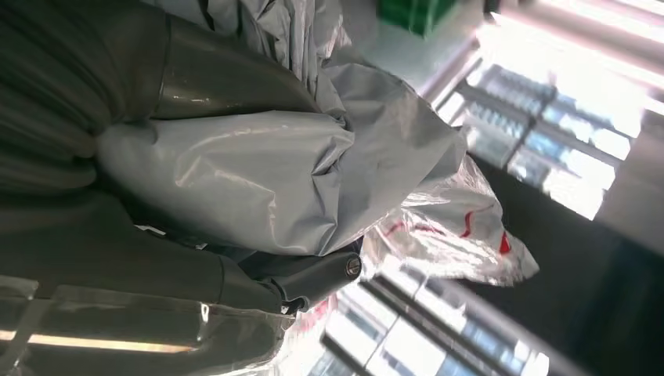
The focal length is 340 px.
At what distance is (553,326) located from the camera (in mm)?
296

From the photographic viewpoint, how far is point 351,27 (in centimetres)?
48.5

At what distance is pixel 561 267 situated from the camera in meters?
0.315

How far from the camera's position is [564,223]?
13.10 inches

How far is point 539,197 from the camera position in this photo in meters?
0.348

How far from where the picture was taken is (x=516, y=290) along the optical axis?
1.021 ft

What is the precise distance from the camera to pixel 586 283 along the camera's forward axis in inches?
12.09

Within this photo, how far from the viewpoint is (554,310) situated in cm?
30.1
